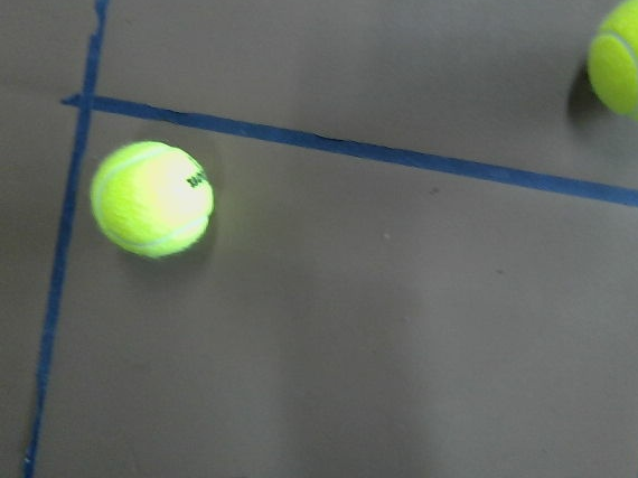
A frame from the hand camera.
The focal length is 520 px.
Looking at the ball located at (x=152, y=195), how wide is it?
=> Approx. 2.7 inches
